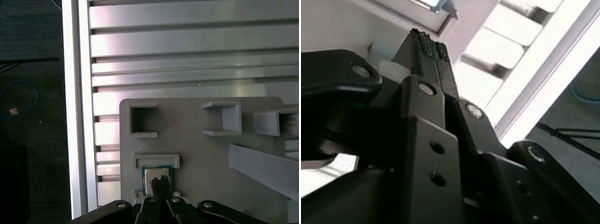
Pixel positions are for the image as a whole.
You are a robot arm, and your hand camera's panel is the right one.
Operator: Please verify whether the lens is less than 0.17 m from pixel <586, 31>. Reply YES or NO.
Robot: NO
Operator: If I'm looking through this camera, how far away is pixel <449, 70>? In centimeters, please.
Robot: About 15.5 cm from the camera.
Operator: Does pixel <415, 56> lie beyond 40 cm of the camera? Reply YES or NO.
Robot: NO
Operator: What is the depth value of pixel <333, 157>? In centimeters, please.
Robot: I'd estimate 10.8 cm.
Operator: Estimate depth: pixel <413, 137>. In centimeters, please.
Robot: Estimated at 9.4 cm.
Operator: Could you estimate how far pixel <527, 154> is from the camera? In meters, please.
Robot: Roughly 0.122 m from the viewpoint.
